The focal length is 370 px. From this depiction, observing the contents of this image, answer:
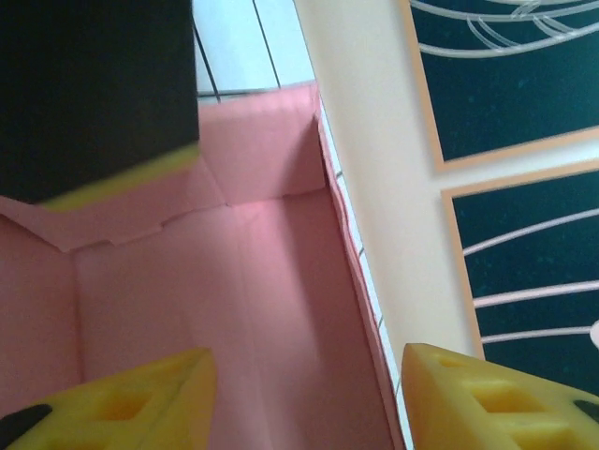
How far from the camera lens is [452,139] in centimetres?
42.1

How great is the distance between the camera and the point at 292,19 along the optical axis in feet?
1.280

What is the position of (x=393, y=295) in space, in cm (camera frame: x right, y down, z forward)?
(13.0, 9.2, 50.8)

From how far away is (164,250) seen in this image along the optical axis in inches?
5.33

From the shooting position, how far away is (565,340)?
0.445 m

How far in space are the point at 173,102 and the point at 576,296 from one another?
508 mm

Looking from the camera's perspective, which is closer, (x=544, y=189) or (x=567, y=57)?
(x=567, y=57)

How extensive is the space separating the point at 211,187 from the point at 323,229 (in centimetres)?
4.1

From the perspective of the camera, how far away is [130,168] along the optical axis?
0.074 meters

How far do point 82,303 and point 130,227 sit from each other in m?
0.034

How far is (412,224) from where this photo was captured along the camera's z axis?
46.9 centimetres

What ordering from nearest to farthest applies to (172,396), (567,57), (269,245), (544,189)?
(172,396), (269,245), (567,57), (544,189)

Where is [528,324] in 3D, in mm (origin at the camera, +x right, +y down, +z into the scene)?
(285, 119, 456)

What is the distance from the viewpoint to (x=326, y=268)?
12.7 centimetres

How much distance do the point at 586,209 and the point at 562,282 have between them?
3.53 inches

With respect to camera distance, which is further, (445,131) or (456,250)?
(456,250)

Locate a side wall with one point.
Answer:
(360, 300)

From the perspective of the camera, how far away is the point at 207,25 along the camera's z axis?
258mm
